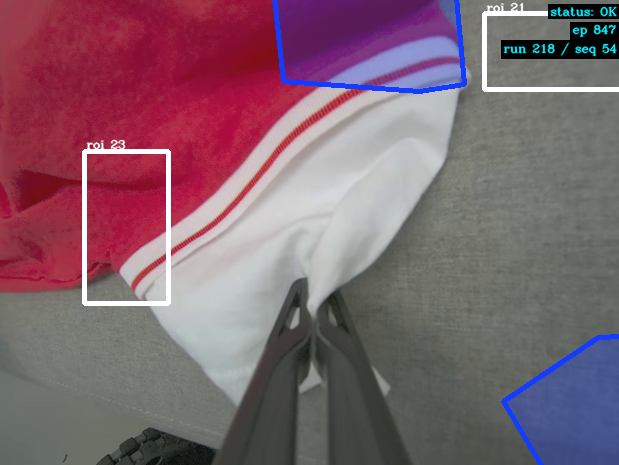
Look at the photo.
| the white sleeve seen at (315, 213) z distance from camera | 4.4 in. |
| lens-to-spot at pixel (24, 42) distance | 4.7 in. |
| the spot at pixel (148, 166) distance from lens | 5.3 in. |
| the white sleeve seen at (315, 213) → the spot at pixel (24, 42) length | 5.0 in. |
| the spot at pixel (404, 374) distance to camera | 3.9 in. |
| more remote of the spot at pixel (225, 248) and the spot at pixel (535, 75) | The spot at pixel (225, 248). |
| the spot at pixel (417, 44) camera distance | 3.9 in. |
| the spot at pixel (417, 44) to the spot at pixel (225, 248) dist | 3.7 in. |
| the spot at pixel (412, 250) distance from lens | 4.0 in. |
